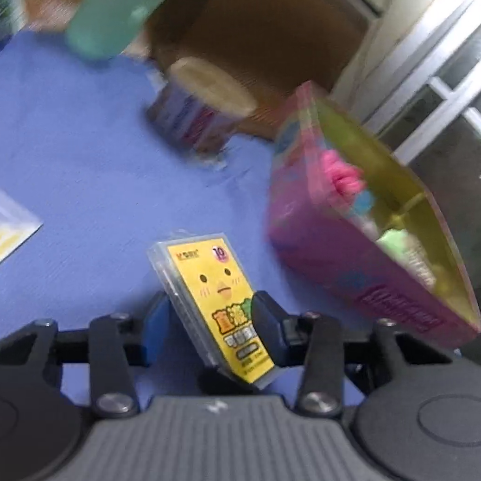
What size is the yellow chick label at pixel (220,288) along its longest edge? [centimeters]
It's 7.6cm long.

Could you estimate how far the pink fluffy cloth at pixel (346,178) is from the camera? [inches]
11.2in or so.

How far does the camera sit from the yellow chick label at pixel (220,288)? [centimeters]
The depth is 17.0cm.

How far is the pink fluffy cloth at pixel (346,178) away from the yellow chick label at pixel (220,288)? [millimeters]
It's about 174mm.

